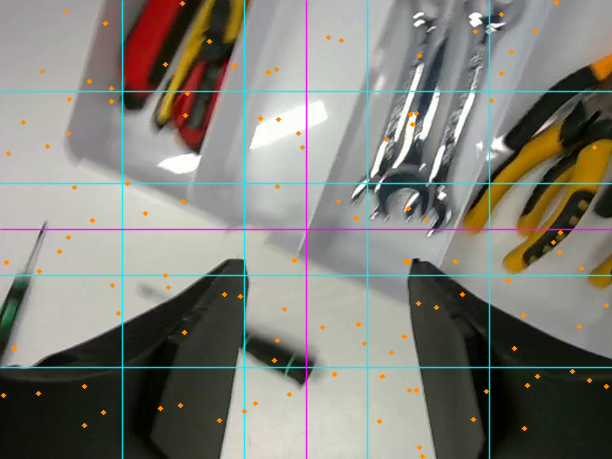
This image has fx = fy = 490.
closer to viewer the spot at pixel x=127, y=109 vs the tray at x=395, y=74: The tray at x=395, y=74.
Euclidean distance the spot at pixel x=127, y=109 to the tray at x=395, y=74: 19.2 cm.
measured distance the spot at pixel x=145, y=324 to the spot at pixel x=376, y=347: 25.2 cm.
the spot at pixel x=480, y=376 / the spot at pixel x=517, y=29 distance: 25.9 cm.
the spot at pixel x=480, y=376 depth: 7.8 cm.
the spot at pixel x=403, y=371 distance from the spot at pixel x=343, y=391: 4.5 cm.
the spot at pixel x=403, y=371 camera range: 32.4 cm.
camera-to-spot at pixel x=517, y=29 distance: 27.3 cm.
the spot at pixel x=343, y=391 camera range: 33.9 cm.
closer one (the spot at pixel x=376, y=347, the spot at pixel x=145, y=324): The spot at pixel x=145, y=324.
